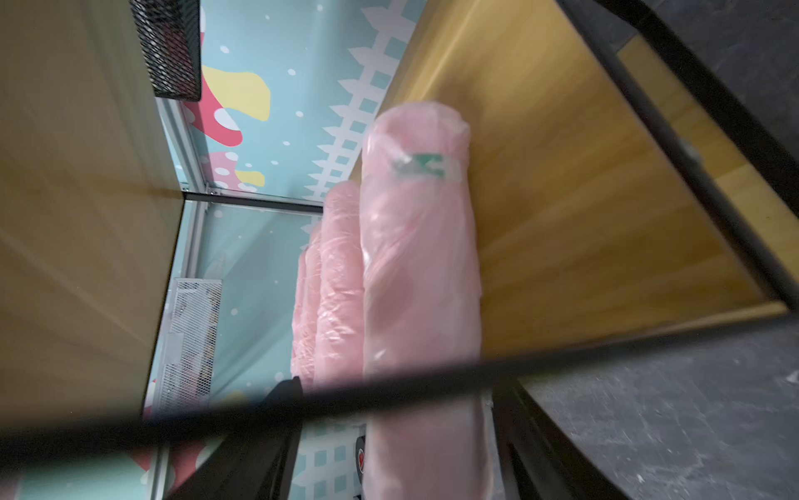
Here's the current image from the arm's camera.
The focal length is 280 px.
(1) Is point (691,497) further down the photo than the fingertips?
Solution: Yep
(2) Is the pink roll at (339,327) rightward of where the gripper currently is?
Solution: Nope
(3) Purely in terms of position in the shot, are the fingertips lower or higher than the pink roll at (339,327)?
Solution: Lower
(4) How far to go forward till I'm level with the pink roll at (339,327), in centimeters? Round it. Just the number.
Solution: 5
